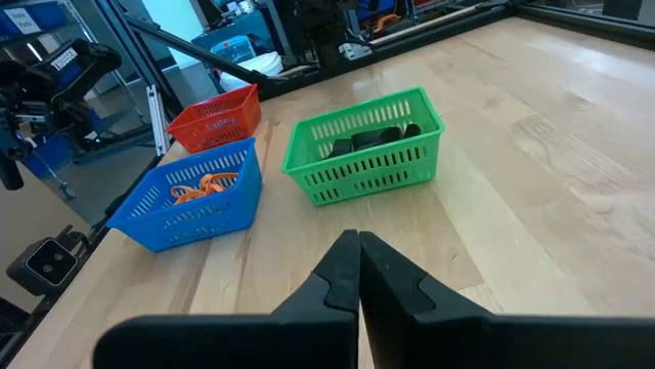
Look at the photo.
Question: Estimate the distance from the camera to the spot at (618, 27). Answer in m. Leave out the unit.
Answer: 0.424

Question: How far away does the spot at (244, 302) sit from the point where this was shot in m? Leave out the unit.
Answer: 0.274

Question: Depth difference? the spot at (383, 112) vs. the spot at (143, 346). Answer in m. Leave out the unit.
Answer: 0.351

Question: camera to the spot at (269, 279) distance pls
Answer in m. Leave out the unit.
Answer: 0.286

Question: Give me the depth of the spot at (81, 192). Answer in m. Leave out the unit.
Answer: 3.029

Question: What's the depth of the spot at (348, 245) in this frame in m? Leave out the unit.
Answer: 0.092

